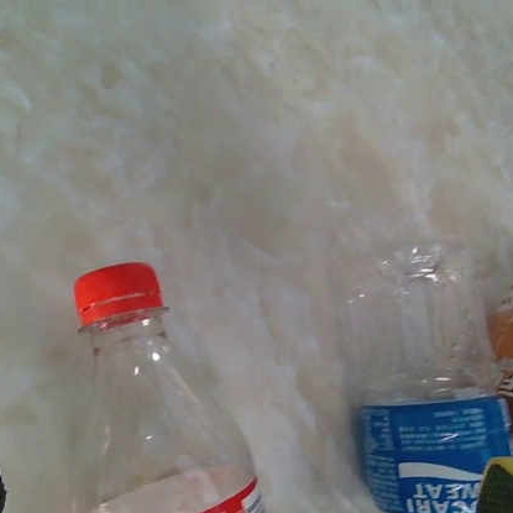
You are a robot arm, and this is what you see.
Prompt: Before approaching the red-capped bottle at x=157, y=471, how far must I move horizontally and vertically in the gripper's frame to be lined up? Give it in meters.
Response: Go 0.026 m to the left and 0.045 m down.

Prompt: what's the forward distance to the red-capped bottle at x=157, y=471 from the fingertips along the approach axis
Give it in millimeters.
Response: Approx. 46 mm.

